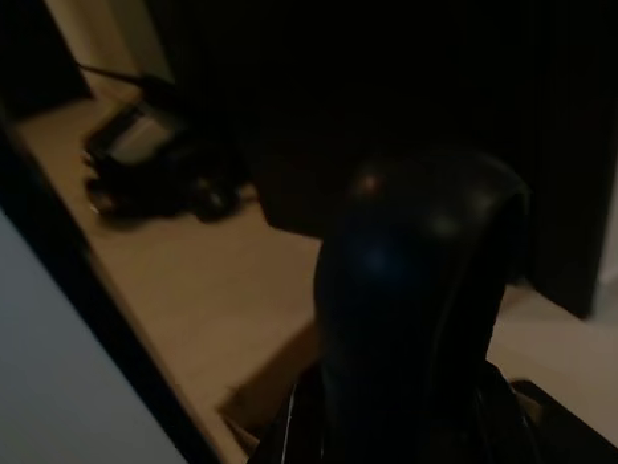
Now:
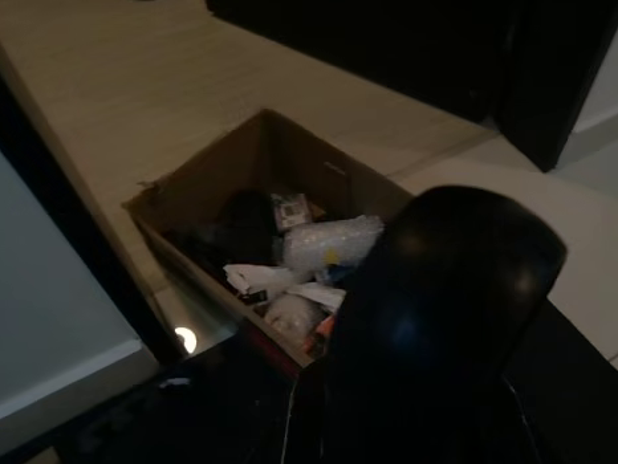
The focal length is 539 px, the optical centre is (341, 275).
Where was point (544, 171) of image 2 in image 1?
[582, 319]
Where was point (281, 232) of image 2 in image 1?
hidden
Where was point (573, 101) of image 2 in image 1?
[592, 258]
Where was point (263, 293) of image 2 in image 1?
out of view
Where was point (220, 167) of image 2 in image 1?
[294, 364]
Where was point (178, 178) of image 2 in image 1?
[260, 380]
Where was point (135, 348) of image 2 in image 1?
out of view
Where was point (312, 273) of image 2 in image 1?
hidden
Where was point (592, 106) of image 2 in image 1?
[612, 258]
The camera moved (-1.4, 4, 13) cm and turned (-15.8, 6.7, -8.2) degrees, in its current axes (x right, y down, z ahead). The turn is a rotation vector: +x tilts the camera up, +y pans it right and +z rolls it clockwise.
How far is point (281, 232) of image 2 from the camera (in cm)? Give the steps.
Same point in image 1: hidden, so can't triangulate
Estimated depth ≈ 90.3 cm
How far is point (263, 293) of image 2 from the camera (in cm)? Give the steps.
Same point in image 1: out of view, so can't triangulate
Estimated depth ≈ 79.5 cm
